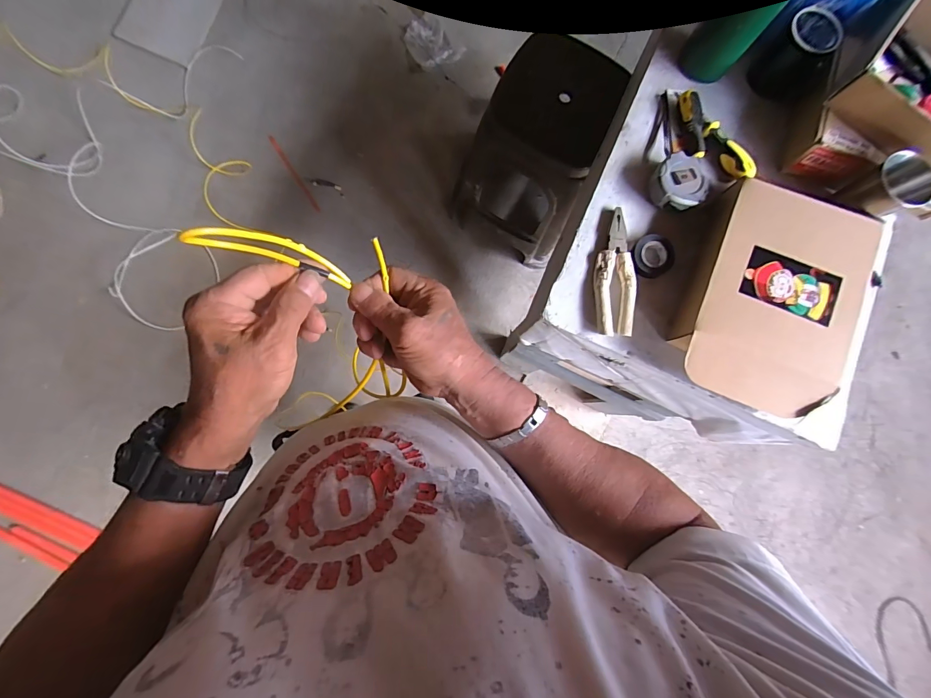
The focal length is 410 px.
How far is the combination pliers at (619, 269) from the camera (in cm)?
63.4
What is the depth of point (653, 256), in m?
0.629
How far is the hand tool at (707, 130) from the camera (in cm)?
66.8
